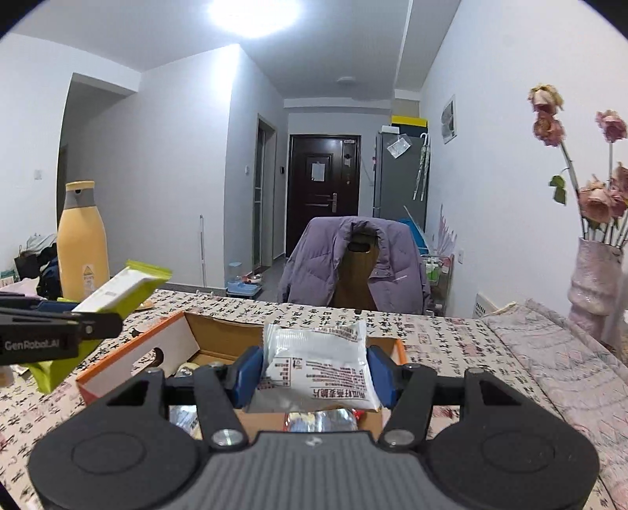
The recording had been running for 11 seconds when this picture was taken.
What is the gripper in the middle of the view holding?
It is holding a white packet with reddish printing on it.

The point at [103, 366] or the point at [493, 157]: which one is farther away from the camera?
the point at [493, 157]

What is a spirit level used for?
It is used to check whether a surface is perfectly horizontal or vertical.

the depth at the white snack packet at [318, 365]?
0.13 metres

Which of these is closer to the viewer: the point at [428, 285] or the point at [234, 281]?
the point at [428, 285]

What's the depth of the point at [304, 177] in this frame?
4.52 metres

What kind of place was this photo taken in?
A room in a home

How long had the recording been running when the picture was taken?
11 seconds

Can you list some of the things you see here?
Packets, open box, yellow bottle, purple jacket, chair, flowers in a vase, door

